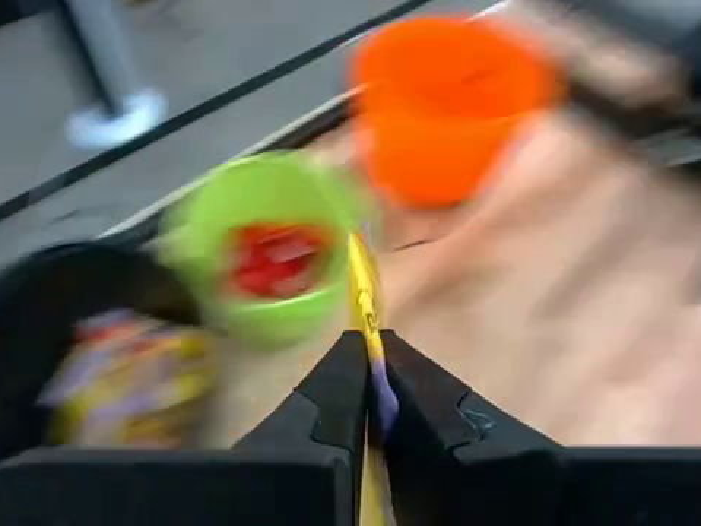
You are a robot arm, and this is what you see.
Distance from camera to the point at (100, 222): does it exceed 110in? No.
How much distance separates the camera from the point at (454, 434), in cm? Close to 6.1cm.
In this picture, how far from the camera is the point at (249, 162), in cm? Around 40.3cm.
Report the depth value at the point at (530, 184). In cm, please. Looks like 57.3cm.
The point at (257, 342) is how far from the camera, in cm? Roughly 40.5cm.
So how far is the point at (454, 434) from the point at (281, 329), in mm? Approximately 311mm.
